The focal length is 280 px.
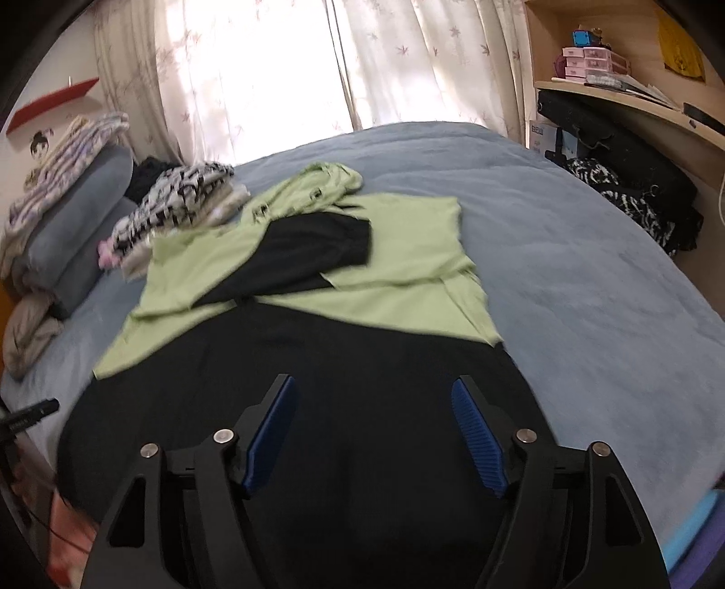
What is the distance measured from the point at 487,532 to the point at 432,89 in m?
1.840

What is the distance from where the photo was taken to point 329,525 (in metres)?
0.165

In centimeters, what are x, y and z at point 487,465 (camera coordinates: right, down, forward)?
(3.8, 4.9, 7.2)

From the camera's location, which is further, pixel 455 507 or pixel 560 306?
pixel 560 306

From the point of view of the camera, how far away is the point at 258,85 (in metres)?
1.252

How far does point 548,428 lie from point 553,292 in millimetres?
186

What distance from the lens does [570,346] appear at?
245 millimetres

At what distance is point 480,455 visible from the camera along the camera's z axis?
79mm

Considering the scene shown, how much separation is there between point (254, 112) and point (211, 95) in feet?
1.277

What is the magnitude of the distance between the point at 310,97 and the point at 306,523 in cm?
190.4

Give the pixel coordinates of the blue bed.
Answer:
(567, 272)

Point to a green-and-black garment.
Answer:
[317,290]

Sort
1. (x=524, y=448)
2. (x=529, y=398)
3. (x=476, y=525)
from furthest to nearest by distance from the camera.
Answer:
(x=529, y=398), (x=476, y=525), (x=524, y=448)

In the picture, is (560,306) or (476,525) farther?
(560,306)

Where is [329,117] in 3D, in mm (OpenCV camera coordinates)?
(-237, -1193, 1423)

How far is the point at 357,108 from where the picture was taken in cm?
137.5

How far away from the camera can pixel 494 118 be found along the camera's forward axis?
121.3 centimetres

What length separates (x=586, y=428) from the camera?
182mm

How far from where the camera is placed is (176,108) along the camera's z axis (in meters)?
1.264
